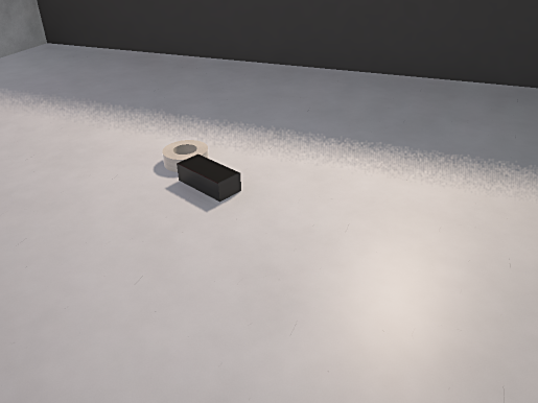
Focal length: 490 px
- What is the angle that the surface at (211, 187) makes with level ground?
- 89°
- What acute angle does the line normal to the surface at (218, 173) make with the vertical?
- 0°
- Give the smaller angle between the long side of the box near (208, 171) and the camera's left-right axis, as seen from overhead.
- 44°
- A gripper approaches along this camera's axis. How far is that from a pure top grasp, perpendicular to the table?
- 58°
